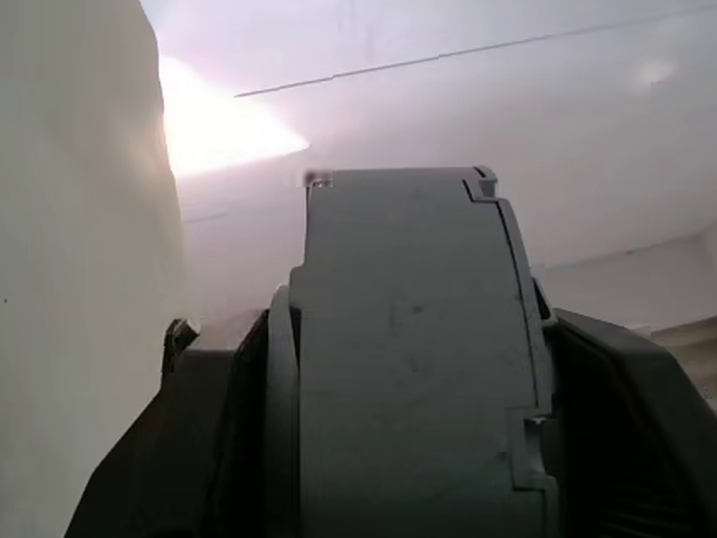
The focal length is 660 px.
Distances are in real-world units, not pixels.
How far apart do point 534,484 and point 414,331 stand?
0.023 metres

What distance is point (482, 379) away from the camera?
0.078 meters

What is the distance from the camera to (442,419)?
0.246 feet

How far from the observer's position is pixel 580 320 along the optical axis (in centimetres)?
8.8

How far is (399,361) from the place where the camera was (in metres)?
0.080

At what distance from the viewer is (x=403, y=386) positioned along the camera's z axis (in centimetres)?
7.8

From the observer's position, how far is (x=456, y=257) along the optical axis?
0.092 metres

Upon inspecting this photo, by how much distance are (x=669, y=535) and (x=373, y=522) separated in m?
0.029

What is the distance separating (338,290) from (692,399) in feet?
0.142

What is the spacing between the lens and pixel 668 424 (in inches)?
2.63

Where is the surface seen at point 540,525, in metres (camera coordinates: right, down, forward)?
(0.020, 0.028, 0.071)

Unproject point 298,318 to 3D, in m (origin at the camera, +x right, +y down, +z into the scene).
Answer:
(-0.008, 0.007, 0.086)

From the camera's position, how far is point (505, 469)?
0.071 meters

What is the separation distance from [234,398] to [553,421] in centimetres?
3.8

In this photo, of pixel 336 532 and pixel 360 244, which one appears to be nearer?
pixel 336 532

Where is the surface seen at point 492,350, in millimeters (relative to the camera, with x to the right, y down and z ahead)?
(16, 10, 81)

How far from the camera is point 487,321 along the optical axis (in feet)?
0.277

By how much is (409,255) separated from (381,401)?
2.4 cm

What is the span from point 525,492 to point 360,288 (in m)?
0.033
